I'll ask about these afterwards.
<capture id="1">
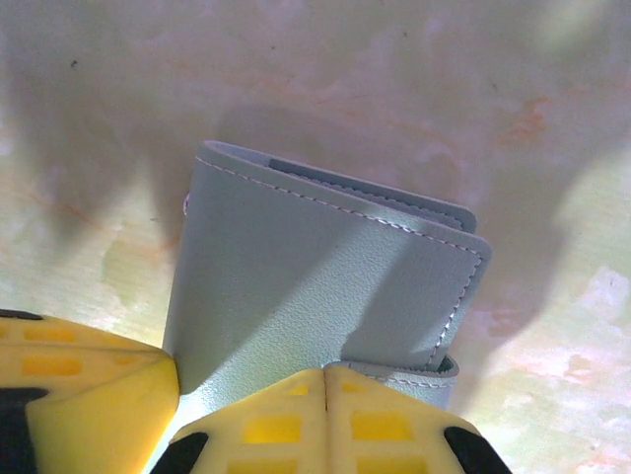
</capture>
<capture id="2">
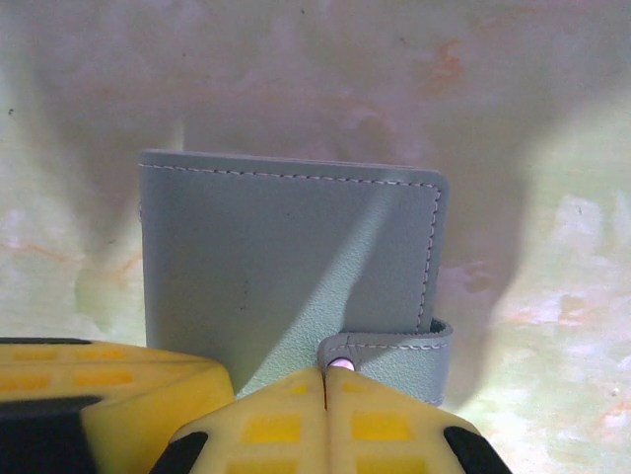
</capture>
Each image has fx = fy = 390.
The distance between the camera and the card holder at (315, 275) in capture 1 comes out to 0.091 meters.
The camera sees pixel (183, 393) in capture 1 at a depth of 0.099 meters.
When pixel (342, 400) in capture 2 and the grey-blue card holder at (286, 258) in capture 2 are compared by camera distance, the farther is the grey-blue card holder at (286, 258) in capture 2.
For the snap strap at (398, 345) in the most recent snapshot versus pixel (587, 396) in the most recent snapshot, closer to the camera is the snap strap at (398, 345) in the most recent snapshot.
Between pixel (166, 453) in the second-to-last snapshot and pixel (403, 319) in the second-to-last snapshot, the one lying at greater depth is pixel (403, 319) in the second-to-last snapshot.
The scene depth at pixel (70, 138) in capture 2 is 0.106 meters.
